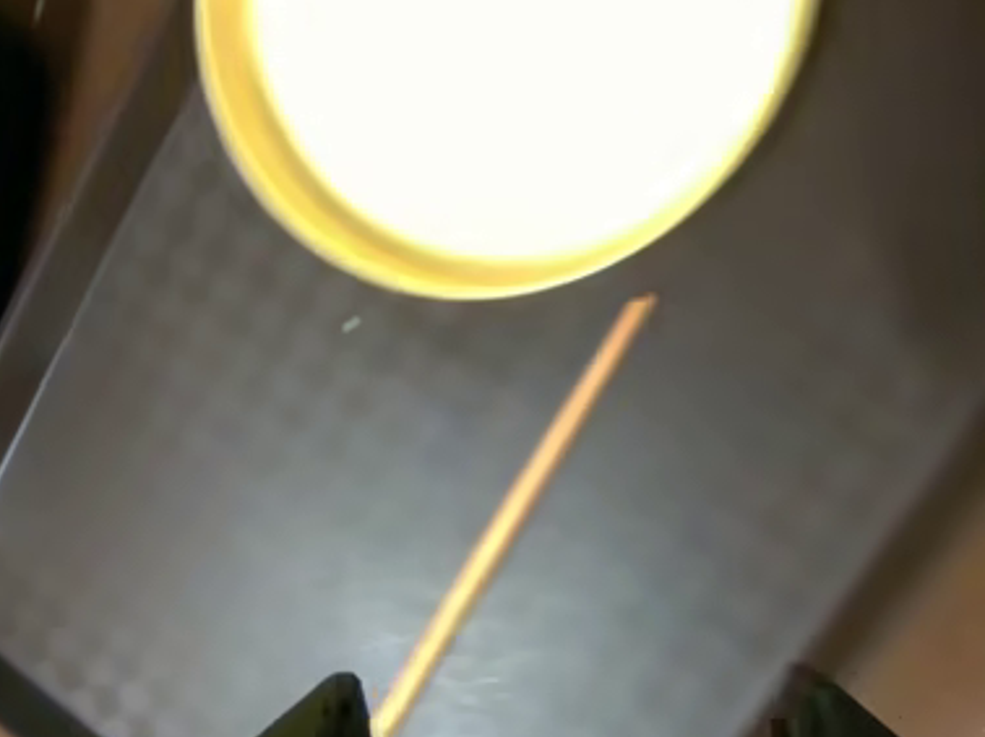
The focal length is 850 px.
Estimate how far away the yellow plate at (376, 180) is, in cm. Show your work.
Actual span ≈ 16.7 cm
Opposite edges: (220, 134), (759, 134)
Span in pixels = 759 − 220 = 539 px
Depth = focal length × actual span ÷ span in pixels = 850 × 16.7 ÷ 539 = 26.3 cm
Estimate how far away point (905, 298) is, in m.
0.247
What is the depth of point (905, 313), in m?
0.247
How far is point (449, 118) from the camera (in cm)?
26.8
